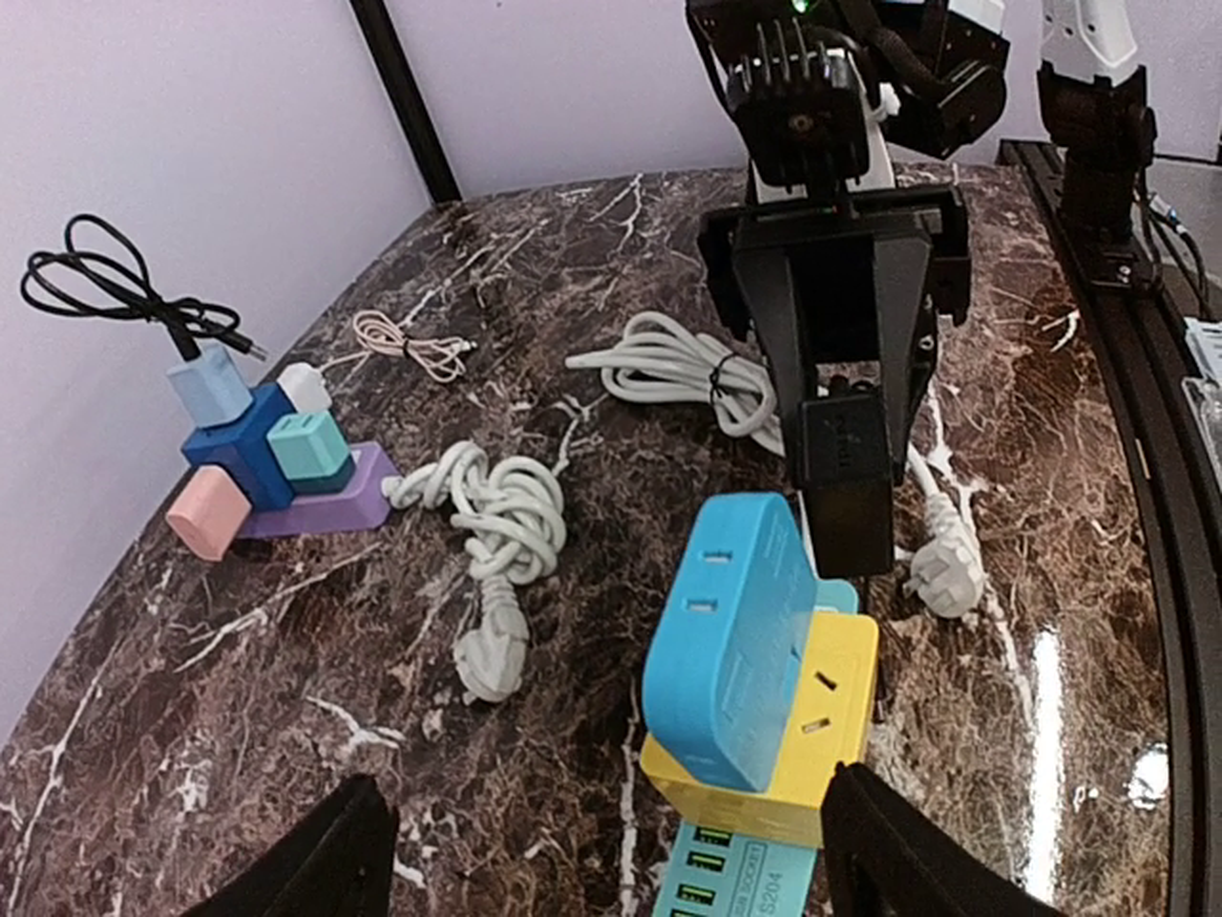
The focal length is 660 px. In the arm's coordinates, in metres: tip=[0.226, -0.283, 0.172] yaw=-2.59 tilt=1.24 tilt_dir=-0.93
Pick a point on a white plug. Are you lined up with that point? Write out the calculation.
White plug: pixel (948, 568)
Going straight down, the gripper lands at: (706, 905)
Offset right in the picture ≈ 0.113 m
Offset up in the picture ≈ 0.116 m
Picture right, in the arm's axes = (cos(yaw), sin(yaw)) = (cos(-2.59), sin(-2.59)) = (-0.852, -0.524)
Picture up, in the arm's axes = (-sin(yaw), cos(yaw)) = (0.524, -0.852)
Move = offset right · picture right + offset up · picture up = 0.113 · (-0.852, -0.524) + 0.116 · (0.524, -0.852) = (-0.035, -0.158) m
Target = tip + move = (0.226, -0.283) + (-0.035, -0.158) = (0.191, -0.441) m
Length of the move = √((-0.035)² + (-0.158)²) = 0.162 m
Lined up (within 0.02 m)? 0.162 ≥ 0.02, so no
